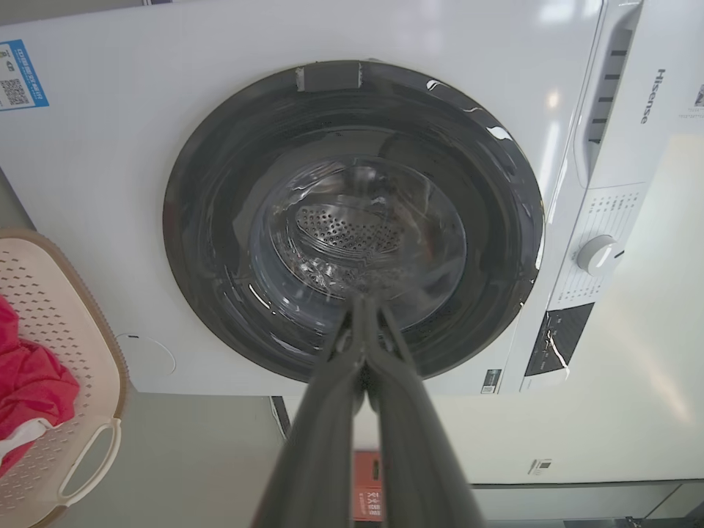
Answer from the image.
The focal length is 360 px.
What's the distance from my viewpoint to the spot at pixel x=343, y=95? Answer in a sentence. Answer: Relative to the camera, the spot at pixel x=343, y=95 sits at a depth of 13.8 inches.
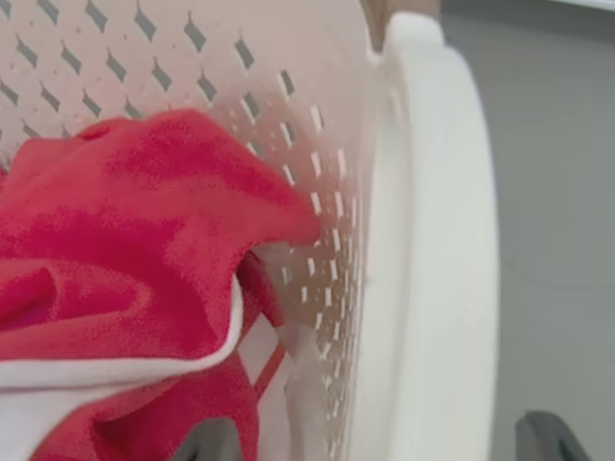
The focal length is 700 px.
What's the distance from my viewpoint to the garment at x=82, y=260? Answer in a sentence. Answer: Relative to the camera, the garment at x=82, y=260 sits at a depth of 5.4 inches.
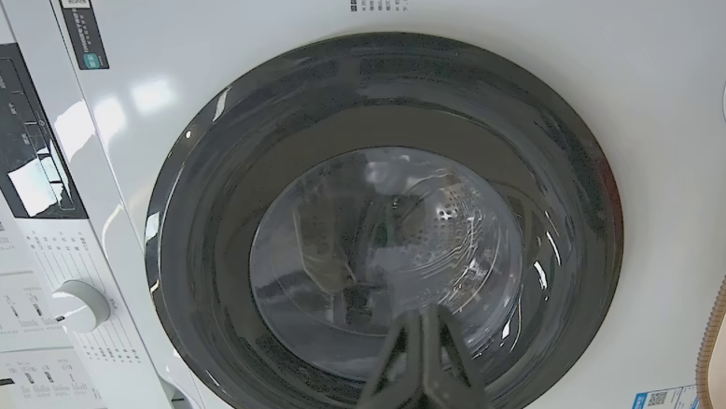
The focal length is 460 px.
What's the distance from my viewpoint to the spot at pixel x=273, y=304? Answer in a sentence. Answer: Relative to the camera, the spot at pixel x=273, y=304 sits at a depth of 20.6 inches.
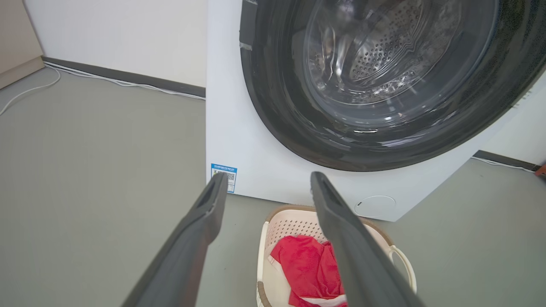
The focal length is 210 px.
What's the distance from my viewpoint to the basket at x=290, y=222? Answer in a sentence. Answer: Relative to the camera, the basket at x=290, y=222 sits at a depth of 19.2 inches.
